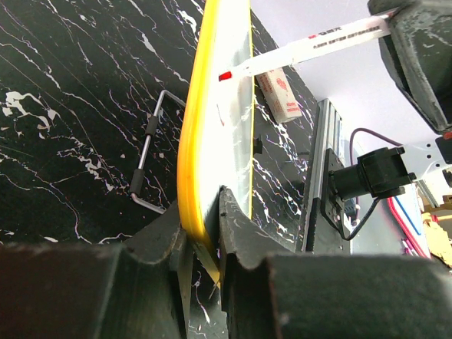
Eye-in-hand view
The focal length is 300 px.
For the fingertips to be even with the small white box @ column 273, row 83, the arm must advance 380mm.
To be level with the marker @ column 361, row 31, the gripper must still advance 49mm.
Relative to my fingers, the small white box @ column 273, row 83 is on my right.
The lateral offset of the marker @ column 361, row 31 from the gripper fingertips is 71mm to the right.
